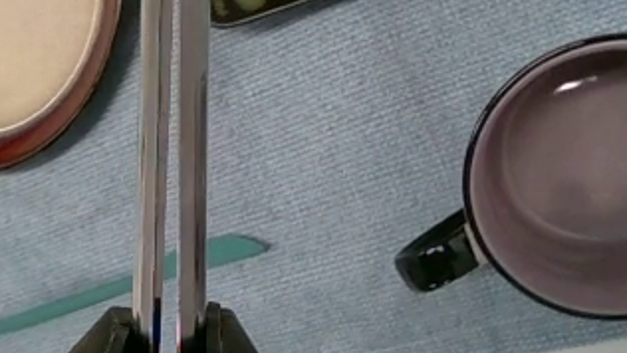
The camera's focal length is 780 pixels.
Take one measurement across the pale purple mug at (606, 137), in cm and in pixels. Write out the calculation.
Physical size ≈ 8.7 cm
Endpoints: (579, 313), (623, 35)
Size in pixels = √((623 − 579)² + (313 − 35)²) = 281 px
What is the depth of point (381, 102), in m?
0.331
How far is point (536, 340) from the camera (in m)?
0.335
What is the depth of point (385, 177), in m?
0.341
